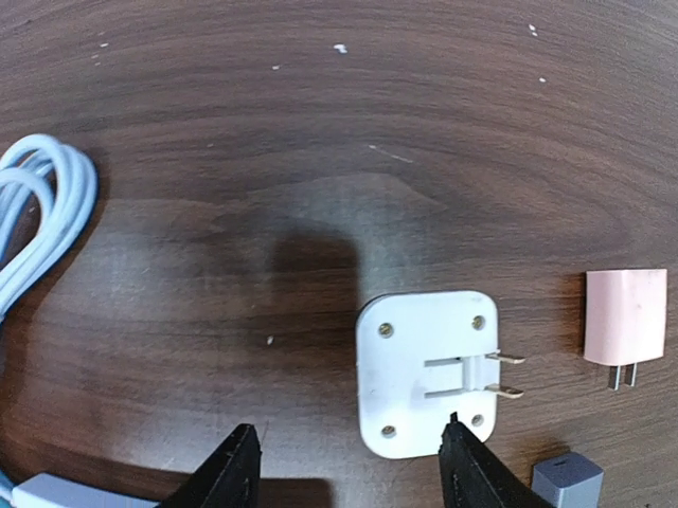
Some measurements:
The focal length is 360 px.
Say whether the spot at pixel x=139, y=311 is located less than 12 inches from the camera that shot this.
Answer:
Yep.
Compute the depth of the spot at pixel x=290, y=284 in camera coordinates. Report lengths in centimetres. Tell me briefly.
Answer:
The camera is separated from the spot at pixel x=290, y=284 by 14.3 centimetres.
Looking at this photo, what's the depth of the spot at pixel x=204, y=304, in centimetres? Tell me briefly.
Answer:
Relative to the camera, the spot at pixel x=204, y=304 sits at a depth of 14.1 centimetres.
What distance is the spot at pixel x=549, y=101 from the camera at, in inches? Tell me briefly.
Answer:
The spot at pixel x=549, y=101 sits 6.1 inches from the camera.
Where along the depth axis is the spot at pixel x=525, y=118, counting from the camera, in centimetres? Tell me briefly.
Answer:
The estimated depth of the spot at pixel x=525, y=118 from the camera is 15.3 centimetres.
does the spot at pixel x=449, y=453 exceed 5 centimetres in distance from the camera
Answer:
Yep.
